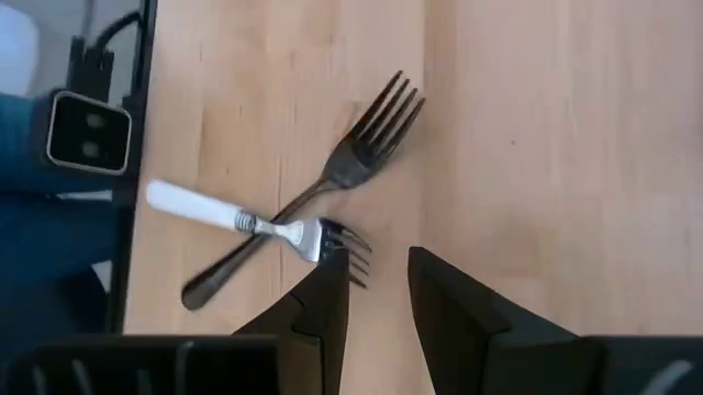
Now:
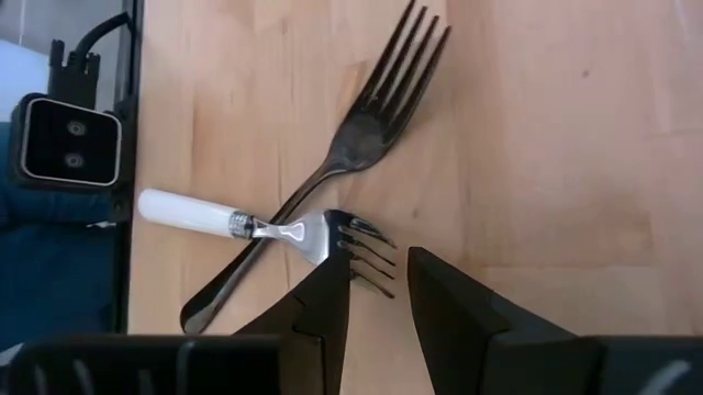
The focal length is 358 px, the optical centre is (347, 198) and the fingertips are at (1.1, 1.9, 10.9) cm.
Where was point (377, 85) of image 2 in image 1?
[367, 125]
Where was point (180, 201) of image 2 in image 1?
[188, 195]
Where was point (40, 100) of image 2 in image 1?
[65, 96]
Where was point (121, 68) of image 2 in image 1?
[129, 63]
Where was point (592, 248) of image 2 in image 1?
[507, 263]
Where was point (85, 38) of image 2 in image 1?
[101, 36]
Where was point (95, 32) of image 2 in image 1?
[110, 30]
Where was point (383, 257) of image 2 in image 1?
[360, 257]
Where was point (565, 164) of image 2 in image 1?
[494, 202]
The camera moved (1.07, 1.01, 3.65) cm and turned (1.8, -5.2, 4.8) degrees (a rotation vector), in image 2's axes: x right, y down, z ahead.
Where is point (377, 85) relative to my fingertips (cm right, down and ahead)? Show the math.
Same point in image 1: (367, 125)
Lens distortion: small
Corrected for the turn = (367, 125) rotated by (-1.8, 5.2, -4.8) degrees = (394, 133)
Disparity in y = 133 − 85 = 48 px
Pixels from centre = 133 − 198 = -65 px
Depth = (focal length × move down − pixels from centre × move ahead) ÷ disparity = (358 × 1.01 − (-65) × 3.65) ÷ 48 = (361.58 − (-237.25)) ÷ 48 = 598.83 ÷ 48 = 12.5 cm
Right of the camera = (x − centre x) × depth ÷ focal length = (377 − 347) × 12.5 ÷ 358 = 1.0 cm
Down from the camera = (y − centre y) × depth ÷ focal length = (85 − 198) × 12.5 ÷ 358 = -3.9 cm
Offset = (right, down, depth) − fingertips = (1.0, -3.9, 12.5) − (1.1, 1.9, 10.9) = (-0.1, -5.8, 1.6) cm
Between the fingers? no
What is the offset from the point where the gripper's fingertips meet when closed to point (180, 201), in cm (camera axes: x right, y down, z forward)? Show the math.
Same point in image 1: (188, 195)
Lens distortion: small
Corrected for the turn = (188, 195) rotated by (-1.8, 5.2, -4.8) degrees = (226, 218)
Disparity in x = 226 − 180 = 46 px
Pixels from centre = 226 − 347 = -121 px
Depth = (focal length × move right − pixels from centre × move ahead) ÷ disparity = (358 × 1.07 − (-121) × 3.65) ÷ 46 = (383.06 − (-441.65)) ÷ 46 = 824.71 ÷ 46 = 17.9 cm
Right of the camera = (x − centre x) × depth ÷ focal length = (180 − 347) × 17.9 ÷ 358 = -8.3 cm
Down from the camera = (y − centre y) × depth ÷ focal length = (201 − 198) × 17.9 ÷ 358 = 0.1 cm
Offset = (right, down, depth) − fingertips = (-8.3, 0.1, 17.9) − (1.1, 1.9, 10.9) = (-9.4, -1.8, 7.0) cm
Between the fingers? no
